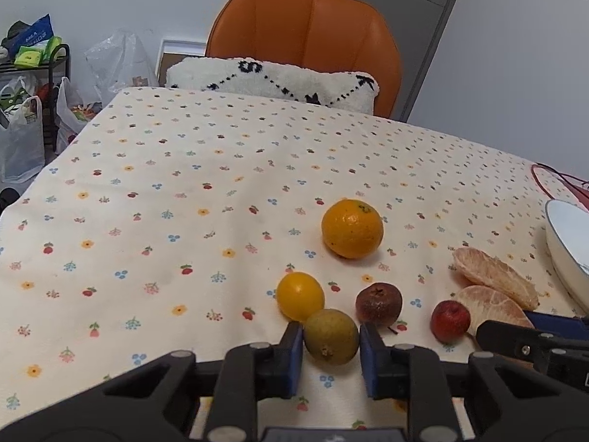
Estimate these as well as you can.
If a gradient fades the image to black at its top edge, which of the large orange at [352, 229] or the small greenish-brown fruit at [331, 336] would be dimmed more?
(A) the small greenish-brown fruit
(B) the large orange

(B)

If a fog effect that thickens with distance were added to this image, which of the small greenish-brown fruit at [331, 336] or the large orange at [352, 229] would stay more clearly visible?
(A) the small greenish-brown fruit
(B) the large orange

(A)

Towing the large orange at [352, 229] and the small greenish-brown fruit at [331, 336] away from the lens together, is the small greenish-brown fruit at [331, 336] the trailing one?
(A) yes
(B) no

(A)

